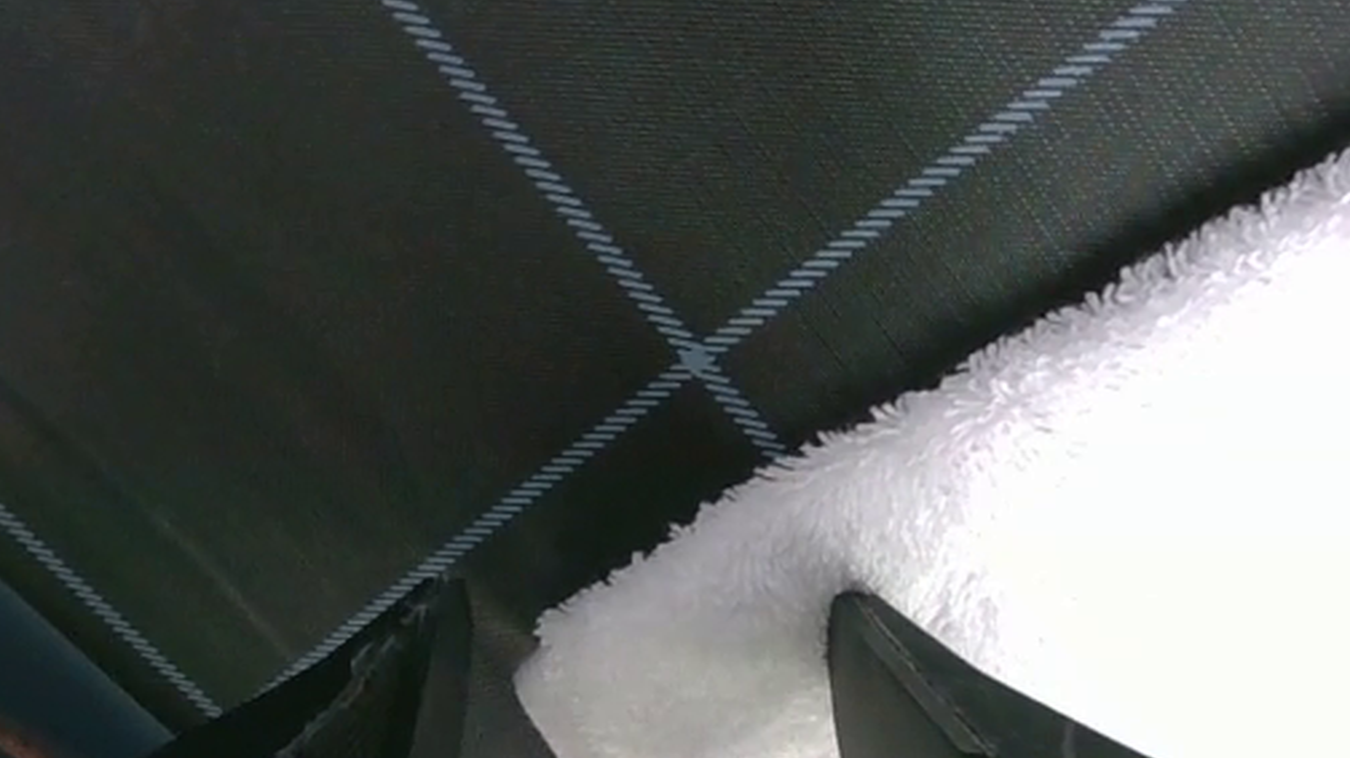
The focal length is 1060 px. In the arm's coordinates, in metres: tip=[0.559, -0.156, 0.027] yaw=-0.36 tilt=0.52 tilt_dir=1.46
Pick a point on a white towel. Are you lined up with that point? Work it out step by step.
White towel: at (1214, 507)
Spot straight below the gripper: (648, 600)
Error right in the image ≈ 0.073 m
Error up in the image ≈ 0.019 m
Image right, in the arm's axes = (cos(yaw), sin(yaw)) = (cos(-0.36), sin(-0.36)) = (0.936, -0.352)
Image up, in the arm's axes = (-sin(yaw), cos(yaw)) = (0.352, 0.936)
Move = error right × image right + error up × image up = 0.073 × (0.936, -0.352) + 0.019 × (0.352, 0.936) = (0.075, -0.008) m
Goal = tip + move = (0.559, -0.156) + (0.075, -0.008) = (0.634, -0.164) m
Distance to move = √(0.075² + (-0.008)²) = 0.075 m
Lined up (within 0.02 m)? 0.075 ≥ 0.02, so no
